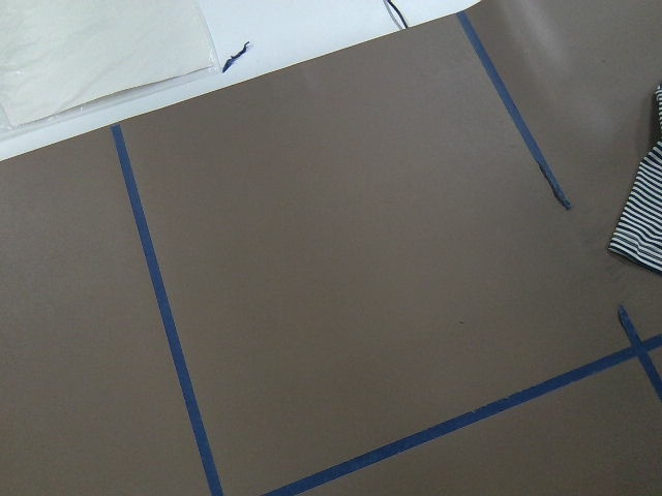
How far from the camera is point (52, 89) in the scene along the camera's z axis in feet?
2.057

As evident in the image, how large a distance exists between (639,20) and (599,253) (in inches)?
11.31

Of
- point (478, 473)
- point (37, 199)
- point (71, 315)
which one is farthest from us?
point (37, 199)

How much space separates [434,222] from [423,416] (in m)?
0.184

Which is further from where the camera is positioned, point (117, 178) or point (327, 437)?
point (117, 178)

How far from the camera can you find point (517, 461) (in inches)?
16.46

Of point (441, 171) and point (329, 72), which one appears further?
point (329, 72)

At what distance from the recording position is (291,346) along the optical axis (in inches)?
17.60

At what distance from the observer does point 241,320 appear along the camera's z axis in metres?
0.454

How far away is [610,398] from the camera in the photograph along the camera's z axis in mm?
431

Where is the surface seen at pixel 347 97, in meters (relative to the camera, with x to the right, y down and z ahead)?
(0.017, -0.165, 0.517)

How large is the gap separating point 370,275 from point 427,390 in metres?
0.117

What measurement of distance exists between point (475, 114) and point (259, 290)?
292mm

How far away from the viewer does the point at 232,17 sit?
0.667 metres

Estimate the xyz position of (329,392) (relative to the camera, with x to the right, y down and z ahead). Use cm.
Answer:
(-0.2, 12.8, 43.6)

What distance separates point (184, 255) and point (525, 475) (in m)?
0.370

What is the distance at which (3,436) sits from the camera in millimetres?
429

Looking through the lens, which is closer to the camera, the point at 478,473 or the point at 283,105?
the point at 478,473

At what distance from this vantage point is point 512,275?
0.463 m

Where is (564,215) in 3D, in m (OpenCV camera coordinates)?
(0.231, -0.035, 0.478)

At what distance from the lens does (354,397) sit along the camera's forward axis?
0.434 m

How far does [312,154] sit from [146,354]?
0.836 ft

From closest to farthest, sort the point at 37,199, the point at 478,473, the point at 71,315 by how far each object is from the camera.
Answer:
1. the point at 478,473
2. the point at 71,315
3. the point at 37,199
